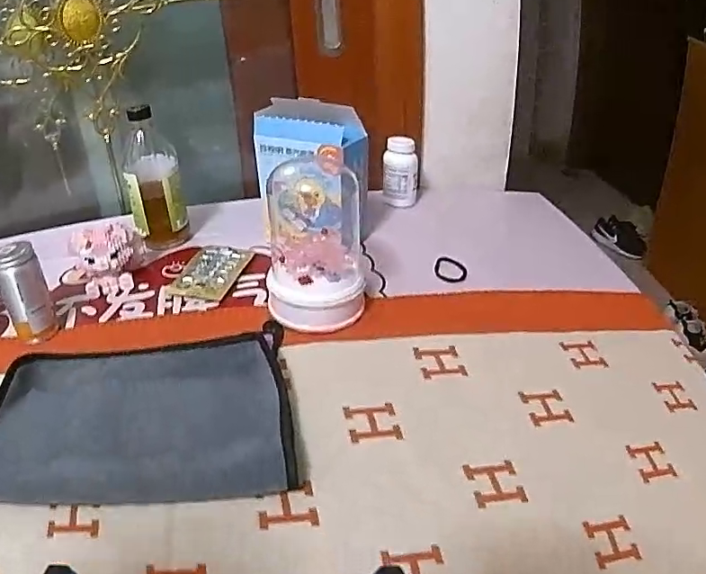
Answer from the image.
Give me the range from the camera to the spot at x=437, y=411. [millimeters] It's about 489 mm away.
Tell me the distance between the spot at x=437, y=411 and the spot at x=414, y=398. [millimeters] Estimated: 26 mm.
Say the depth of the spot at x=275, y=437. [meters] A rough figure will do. Roughly 0.43 m.
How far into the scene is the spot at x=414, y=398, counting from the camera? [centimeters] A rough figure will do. That's 50 cm.
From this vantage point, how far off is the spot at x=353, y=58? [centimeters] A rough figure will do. Around 79 cm.
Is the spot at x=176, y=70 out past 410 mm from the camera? Yes.
